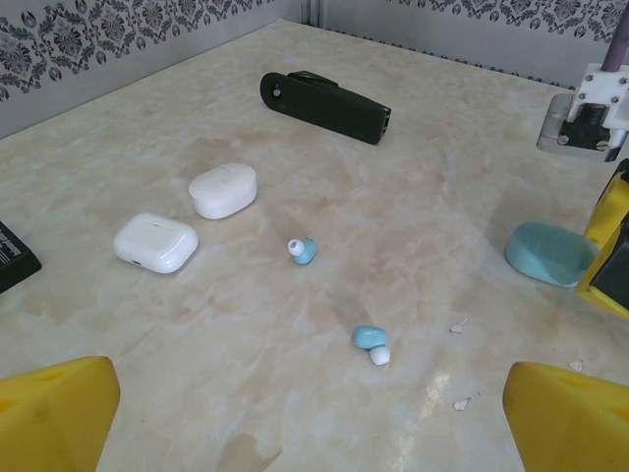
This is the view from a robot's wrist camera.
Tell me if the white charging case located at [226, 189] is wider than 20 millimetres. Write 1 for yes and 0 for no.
1
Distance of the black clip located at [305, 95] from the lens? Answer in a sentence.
I'd say 427 millimetres.
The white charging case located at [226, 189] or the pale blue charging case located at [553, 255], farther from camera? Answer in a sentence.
The farther one is the white charging case.
